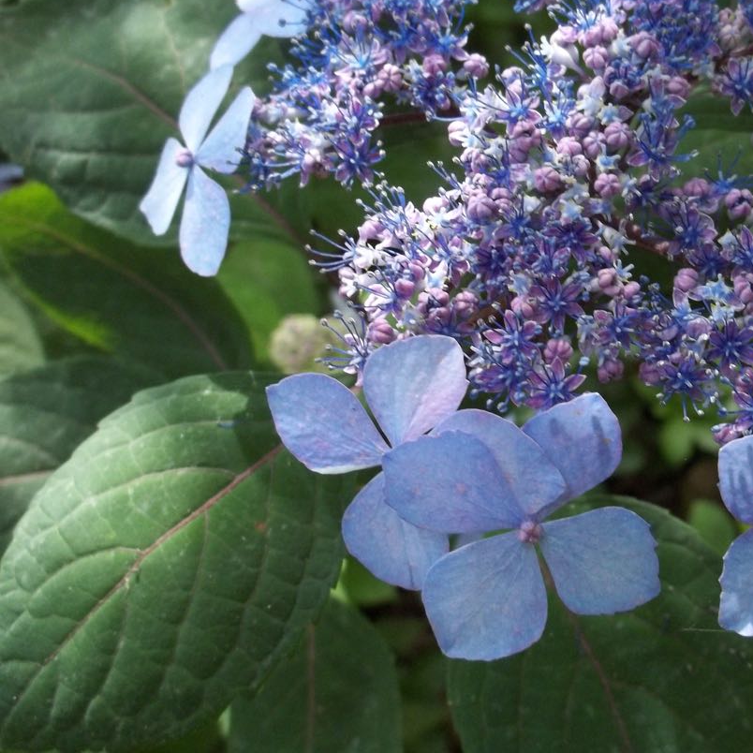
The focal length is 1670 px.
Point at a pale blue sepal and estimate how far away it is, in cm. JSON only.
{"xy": [486, 598], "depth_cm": 19.7}
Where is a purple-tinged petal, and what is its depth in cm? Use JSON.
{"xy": [469, 482], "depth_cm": 19.4}
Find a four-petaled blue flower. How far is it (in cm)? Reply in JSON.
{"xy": [521, 509], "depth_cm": 19.8}
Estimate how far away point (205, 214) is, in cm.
22.9
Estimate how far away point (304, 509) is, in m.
0.227
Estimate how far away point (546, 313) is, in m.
0.207
